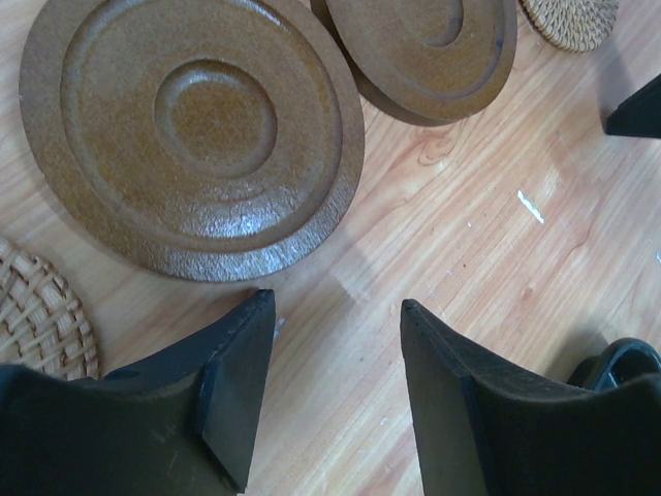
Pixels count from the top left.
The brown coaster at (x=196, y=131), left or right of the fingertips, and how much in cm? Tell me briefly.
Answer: Should be 4.6 cm left.
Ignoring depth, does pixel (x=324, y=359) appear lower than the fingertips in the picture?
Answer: Yes.
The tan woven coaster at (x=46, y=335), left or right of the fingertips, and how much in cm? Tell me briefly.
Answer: Should be 8.3 cm left.
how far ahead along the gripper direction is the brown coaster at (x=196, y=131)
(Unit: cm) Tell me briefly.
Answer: Something like 3.3 cm.
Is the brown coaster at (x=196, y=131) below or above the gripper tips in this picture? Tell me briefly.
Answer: The brown coaster at (x=196, y=131) appears above the gripper tips in the picture.
